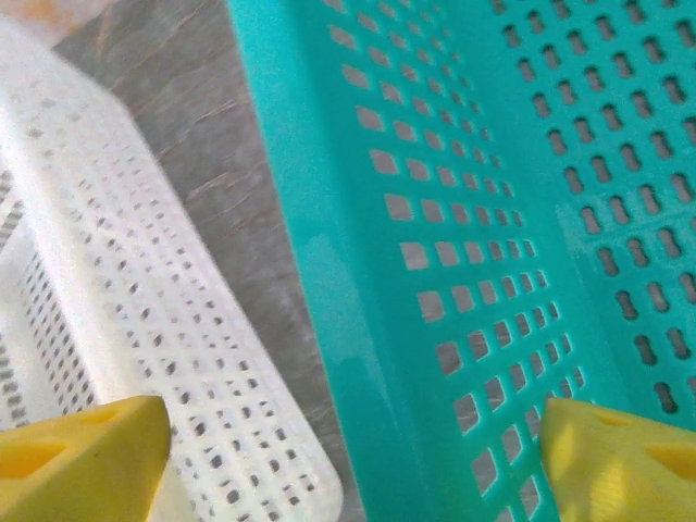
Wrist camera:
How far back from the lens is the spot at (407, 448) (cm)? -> 6.9
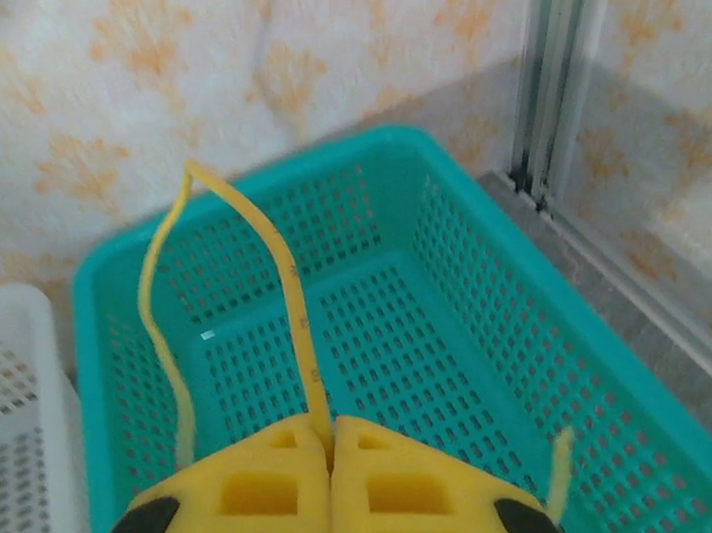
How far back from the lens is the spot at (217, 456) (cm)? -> 7.5
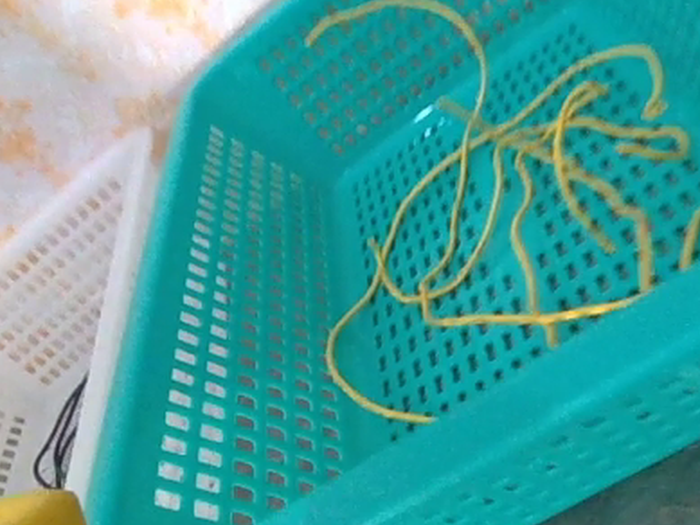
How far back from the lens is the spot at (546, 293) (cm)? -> 28.6
